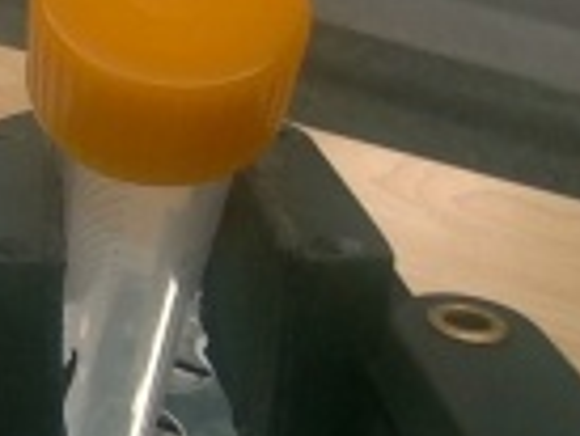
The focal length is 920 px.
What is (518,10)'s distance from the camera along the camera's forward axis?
1.737 meters

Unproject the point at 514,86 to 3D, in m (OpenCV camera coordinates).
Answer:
(0.343, -0.210, 1.586)

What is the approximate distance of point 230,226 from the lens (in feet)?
0.296

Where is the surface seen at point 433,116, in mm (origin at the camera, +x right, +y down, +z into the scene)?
(209, -156, 1497)

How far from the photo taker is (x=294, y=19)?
0.062 metres

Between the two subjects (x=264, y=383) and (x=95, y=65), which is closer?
(x=95, y=65)

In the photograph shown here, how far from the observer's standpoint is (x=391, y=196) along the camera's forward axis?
14.56 inches

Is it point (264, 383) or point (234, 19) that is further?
point (264, 383)

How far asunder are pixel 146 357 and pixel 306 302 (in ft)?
0.098

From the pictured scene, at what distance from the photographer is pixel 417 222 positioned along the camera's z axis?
1.192 ft

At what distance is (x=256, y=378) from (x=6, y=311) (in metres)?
0.025

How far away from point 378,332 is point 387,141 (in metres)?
1.362

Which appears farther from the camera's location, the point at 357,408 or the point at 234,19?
the point at 357,408

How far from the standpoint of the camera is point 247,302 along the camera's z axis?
0.287 feet

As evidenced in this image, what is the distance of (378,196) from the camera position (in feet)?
1.208

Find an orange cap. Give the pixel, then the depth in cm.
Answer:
[167,40], 5.8 cm

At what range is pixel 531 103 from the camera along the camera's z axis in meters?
1.567

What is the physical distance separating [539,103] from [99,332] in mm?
1539
